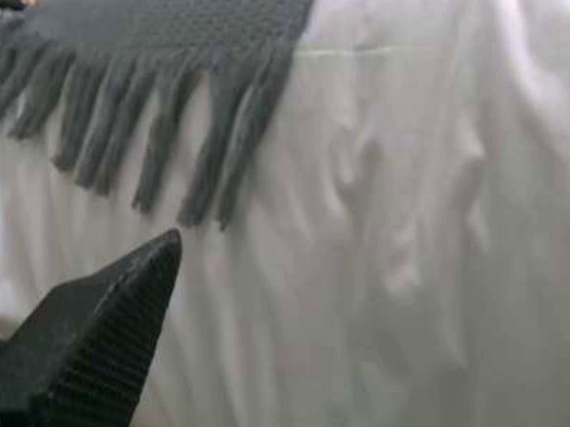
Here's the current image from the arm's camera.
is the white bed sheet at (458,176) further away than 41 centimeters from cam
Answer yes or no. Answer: No.
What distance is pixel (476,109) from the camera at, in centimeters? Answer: 22.3 centimeters.
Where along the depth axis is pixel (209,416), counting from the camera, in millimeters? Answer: 318 millimeters.
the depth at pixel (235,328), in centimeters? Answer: 30.9 centimeters.
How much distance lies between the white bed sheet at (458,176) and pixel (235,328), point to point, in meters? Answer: 0.162 meters.
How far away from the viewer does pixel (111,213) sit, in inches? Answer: 14.9 inches.
